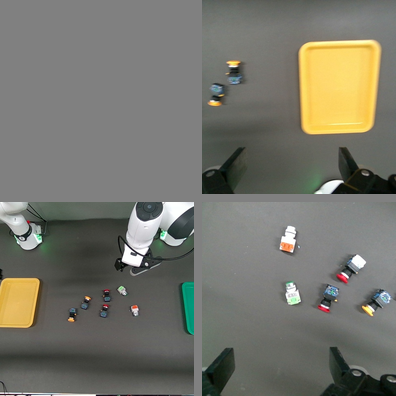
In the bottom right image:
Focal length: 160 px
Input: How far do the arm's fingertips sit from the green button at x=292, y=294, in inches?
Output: 12.0 inches
